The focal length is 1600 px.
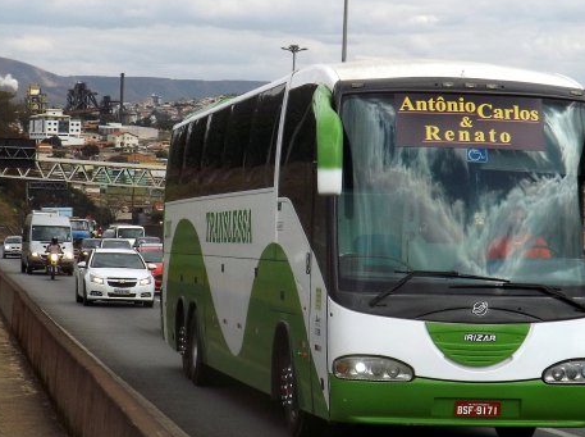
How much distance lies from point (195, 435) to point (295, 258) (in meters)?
1.87

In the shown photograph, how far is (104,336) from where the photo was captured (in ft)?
90.8

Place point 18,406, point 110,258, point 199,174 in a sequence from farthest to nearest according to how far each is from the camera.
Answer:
point 110,258, point 199,174, point 18,406

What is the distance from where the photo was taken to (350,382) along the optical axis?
12163 mm

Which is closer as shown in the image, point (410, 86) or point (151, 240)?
point (410, 86)

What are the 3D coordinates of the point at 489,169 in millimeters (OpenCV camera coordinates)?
(1553, -383, 12563)

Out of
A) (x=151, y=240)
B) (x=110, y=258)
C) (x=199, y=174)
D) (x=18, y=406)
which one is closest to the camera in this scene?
(x=18, y=406)

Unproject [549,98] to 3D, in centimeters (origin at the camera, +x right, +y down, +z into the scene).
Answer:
(208, -97, 1288)

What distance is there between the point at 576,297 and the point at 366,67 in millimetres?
2597

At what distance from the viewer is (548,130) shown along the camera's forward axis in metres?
12.8

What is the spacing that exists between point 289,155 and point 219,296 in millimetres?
3830

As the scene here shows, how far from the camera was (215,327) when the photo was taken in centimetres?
1794

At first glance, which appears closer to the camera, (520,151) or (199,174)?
(520,151)

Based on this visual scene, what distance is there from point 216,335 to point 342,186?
570 cm

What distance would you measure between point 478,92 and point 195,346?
7420mm

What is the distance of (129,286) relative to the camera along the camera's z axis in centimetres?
3923

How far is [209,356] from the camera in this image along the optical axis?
60.3 feet

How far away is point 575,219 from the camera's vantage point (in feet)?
41.0

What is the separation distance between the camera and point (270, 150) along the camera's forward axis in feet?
50.2

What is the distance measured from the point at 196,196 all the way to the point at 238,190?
3.14 m

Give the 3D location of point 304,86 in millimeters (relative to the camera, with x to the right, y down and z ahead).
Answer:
(102, -1168, 14156)

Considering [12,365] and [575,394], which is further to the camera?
[12,365]

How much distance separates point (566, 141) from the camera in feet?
41.8
